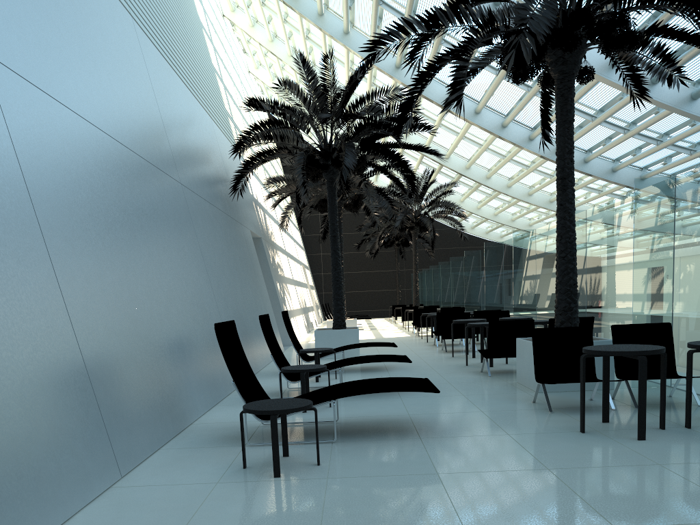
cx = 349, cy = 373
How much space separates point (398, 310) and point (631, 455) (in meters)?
26.7

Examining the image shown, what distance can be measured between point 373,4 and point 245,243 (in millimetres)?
7564

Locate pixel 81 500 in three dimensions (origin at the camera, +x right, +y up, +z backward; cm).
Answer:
(-181, -85, -400)

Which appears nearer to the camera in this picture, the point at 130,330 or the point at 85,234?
the point at 85,234

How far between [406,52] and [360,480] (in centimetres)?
1766

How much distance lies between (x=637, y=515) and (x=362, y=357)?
5642 millimetres

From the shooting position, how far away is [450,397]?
303 inches

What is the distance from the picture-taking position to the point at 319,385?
9322 millimetres

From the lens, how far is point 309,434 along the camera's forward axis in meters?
5.93

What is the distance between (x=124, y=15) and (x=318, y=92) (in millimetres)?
4685

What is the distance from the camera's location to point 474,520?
11.5 ft

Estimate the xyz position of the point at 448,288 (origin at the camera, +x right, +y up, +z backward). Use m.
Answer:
(4.02, 3.47, -24.43)

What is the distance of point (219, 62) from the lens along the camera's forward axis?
18548 millimetres

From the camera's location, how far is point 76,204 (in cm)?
519

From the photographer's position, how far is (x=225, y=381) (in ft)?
28.6

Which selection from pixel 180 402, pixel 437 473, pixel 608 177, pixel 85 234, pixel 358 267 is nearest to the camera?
pixel 437 473

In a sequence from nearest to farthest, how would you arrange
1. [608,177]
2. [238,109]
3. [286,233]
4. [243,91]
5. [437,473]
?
[437,473] < [608,177] < [238,109] < [243,91] < [286,233]

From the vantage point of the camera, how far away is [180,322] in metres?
7.29

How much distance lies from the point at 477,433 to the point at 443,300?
1934 centimetres

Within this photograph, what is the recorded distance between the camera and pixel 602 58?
12949 millimetres

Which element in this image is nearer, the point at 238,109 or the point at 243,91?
the point at 238,109

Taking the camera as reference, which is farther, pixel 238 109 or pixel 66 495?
pixel 238 109

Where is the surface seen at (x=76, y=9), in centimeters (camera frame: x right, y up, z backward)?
(-301, 402, -657)
